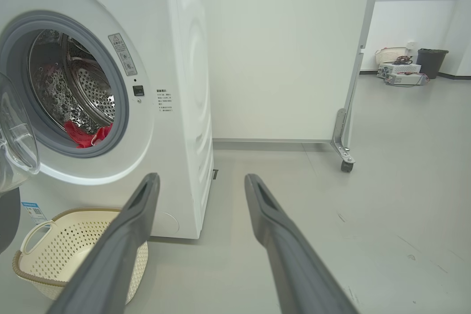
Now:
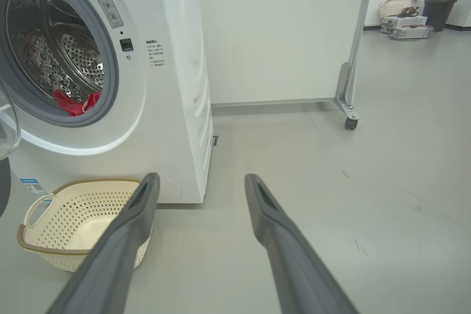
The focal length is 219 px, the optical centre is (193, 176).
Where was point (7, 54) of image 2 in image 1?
[25, 86]
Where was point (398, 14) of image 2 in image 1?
[393, 62]
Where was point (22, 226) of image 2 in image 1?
[19, 252]
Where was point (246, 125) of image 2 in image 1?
[246, 161]
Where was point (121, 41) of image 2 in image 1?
[134, 87]
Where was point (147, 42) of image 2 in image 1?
[157, 91]
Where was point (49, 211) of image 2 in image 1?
[46, 237]
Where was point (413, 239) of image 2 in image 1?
[407, 289]
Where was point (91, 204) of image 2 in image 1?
[87, 232]
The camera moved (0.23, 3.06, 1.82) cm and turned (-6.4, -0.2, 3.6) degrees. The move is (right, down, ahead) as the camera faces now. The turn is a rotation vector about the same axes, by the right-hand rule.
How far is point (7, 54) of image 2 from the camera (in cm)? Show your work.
In image 1: (25, 86)
Lens distortion: too large to triangulate
Depth: about 51.5 cm
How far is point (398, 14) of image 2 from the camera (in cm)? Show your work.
In image 1: (393, 62)
Lens distortion: too large to triangulate
Depth: about 213.0 cm
